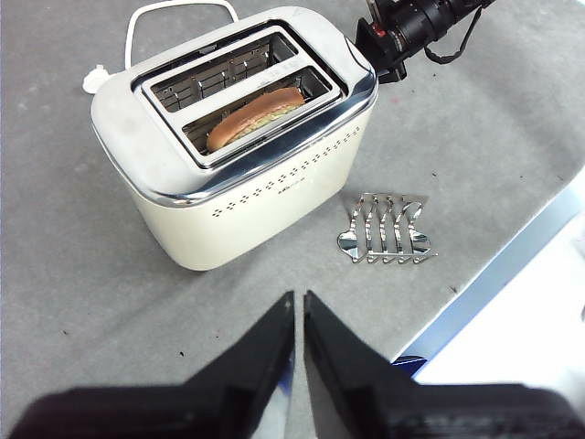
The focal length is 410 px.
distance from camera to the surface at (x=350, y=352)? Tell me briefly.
Roughly 9.0 centimetres from the viewpoint.

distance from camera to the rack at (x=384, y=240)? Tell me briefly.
Roughly 51.9 centimetres from the viewpoint.

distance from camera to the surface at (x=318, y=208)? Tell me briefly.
Roughly 53.3 centimetres from the viewpoint.

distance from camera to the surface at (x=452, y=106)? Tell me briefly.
Roughly 63.0 centimetres from the viewpoint.

